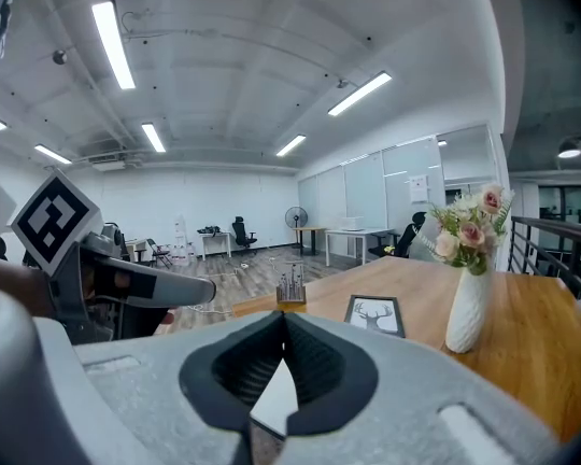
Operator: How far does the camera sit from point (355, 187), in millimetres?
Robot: Point (355, 187) sits about 3717 millimetres away.
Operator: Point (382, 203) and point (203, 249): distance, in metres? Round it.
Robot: My estimate is 4.77 metres.
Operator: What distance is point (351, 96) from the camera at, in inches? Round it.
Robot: Its depth is about 79 inches.
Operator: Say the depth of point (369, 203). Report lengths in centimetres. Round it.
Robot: Point (369, 203) sits about 343 centimetres away.
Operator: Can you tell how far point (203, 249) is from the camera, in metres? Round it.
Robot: 4.38 metres from the camera.
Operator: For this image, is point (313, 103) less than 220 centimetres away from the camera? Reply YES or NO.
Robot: NO
